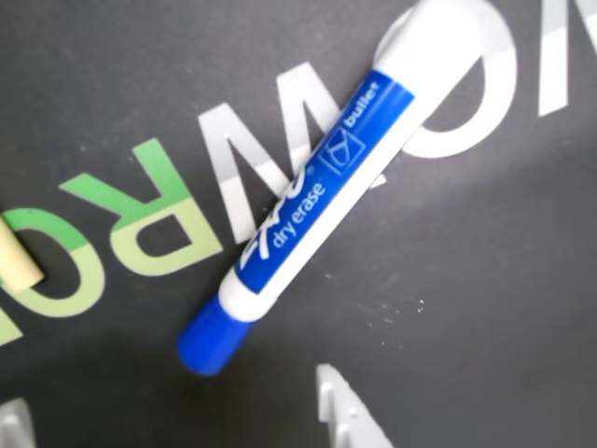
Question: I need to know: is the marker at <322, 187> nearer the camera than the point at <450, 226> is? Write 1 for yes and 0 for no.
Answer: 1

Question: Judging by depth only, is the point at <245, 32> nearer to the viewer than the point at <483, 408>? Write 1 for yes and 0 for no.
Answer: 1

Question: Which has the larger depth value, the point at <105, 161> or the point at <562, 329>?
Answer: the point at <562, 329>

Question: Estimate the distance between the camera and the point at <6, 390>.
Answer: 12.7 cm

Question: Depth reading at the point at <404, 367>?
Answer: 12.6 cm

